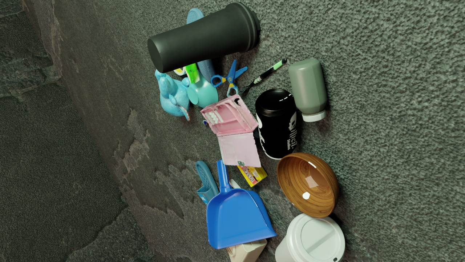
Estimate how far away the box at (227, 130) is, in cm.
84.5
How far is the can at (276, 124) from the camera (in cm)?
70.0
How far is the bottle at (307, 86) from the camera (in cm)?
62.1
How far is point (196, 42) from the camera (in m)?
0.635
